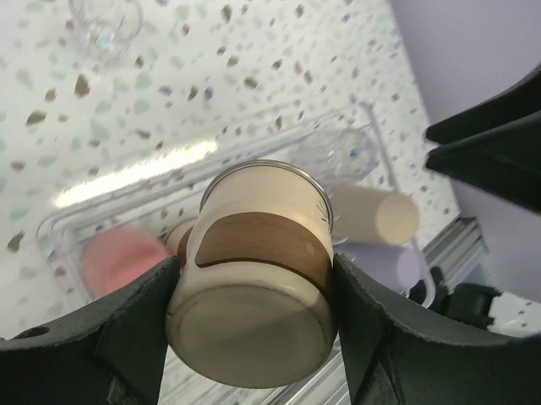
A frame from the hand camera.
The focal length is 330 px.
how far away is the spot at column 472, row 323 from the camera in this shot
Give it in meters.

0.50 m

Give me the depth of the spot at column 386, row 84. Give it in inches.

26 in

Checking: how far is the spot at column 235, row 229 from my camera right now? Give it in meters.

0.12 m

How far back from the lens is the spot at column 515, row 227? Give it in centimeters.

72 cm

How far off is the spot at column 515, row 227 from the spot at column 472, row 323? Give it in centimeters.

34 cm

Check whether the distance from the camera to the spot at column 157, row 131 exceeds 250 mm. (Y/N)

Y

